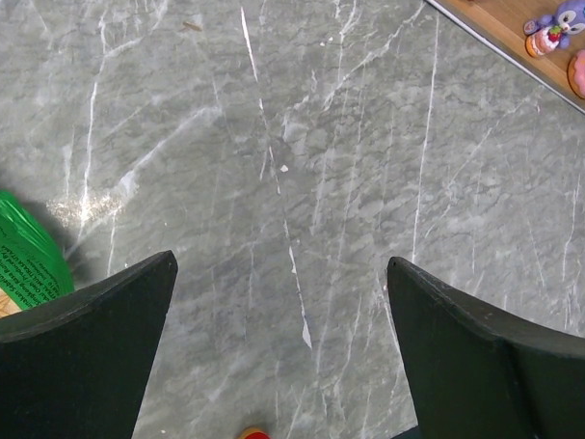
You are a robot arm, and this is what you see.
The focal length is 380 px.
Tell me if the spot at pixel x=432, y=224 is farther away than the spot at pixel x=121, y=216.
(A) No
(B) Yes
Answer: B
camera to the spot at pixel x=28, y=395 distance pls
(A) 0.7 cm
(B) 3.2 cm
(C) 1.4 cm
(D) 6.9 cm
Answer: D
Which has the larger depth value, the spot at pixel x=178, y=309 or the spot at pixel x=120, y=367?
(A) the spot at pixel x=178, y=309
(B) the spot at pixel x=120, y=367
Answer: A
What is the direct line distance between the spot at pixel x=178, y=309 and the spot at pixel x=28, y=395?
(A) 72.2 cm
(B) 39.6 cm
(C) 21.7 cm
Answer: C
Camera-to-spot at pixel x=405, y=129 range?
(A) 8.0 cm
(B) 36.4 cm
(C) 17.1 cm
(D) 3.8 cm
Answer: B
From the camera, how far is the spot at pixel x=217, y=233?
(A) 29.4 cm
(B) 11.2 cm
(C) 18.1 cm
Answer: A
